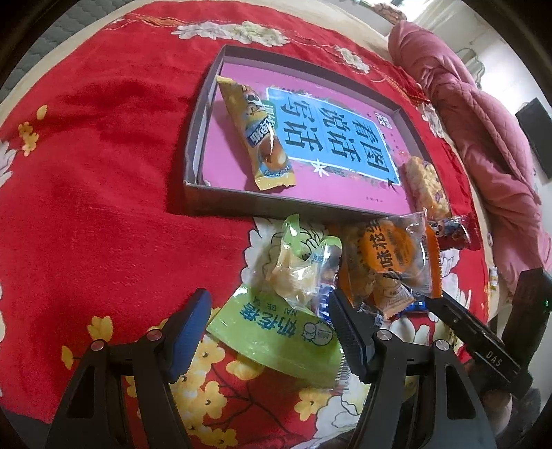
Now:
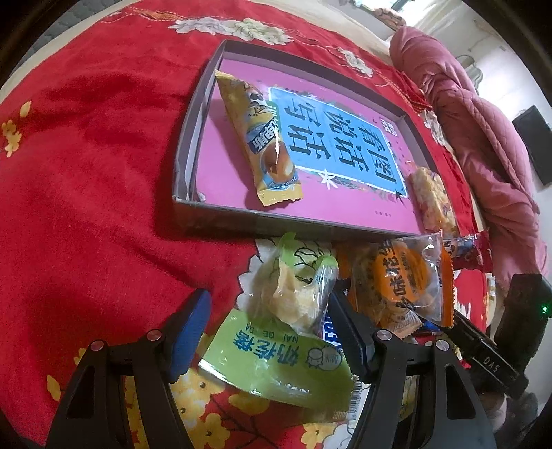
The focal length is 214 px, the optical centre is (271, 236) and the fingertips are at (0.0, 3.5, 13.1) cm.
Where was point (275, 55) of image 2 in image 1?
[273, 57]
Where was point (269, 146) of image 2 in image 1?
[264, 140]
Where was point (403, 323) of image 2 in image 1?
[395, 298]
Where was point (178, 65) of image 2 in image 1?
[183, 70]
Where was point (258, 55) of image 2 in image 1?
[256, 58]
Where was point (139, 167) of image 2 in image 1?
[152, 160]
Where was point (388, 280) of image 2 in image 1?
[376, 253]
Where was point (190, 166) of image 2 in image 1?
[197, 158]
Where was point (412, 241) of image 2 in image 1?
[397, 219]
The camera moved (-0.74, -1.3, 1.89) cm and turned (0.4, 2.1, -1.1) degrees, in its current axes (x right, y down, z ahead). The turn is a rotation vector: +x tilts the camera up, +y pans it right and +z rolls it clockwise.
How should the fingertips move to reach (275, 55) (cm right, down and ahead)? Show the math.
In image 1: (273, 57)
Lens distortion: too large to triangulate
Depth ≈ 18.9 cm
Right of the camera ≈ 0.5 cm
Down from the camera ≈ -21.9 cm
From the fingertips = (right, down, depth) - fingertips = (0.5, -21.9, 18.9) - (0.0, 3.5, 13.1) = (0.5, -25.4, 5.8) cm
If I closed now, would that point be between the fingertips? no
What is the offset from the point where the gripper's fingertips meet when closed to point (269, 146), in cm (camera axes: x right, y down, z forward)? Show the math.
In image 1: (264, 140)
Lens distortion: small
With the camera's turn undone = (264, 140) rotated by (-0.4, -2.1, 1.1) degrees = (258, 141)
Shift in x = 258 - 269 = -11 px
Pixels from centre = 258 - 271 = -13 px
Depth = (focal length × move right - pixels from centre × move ahead) / shift = (214 × (-0.74) - (-13) × 1.89) / (-11) = (-158.36 - (-24.57)) / (-11) = -133.79 / (-11) = 12.2 cm
Right of the camera ≈ -0.1 cm
Down from the camera ≈ -5.4 cm
From the fingertips = (right, down, depth) - fingertips = (-0.1, -5.4, 12.2) - (0.0, 3.5, 13.1) = (-0.1, -8.9, -0.9) cm
If I closed now, would that point be between the fingertips? no
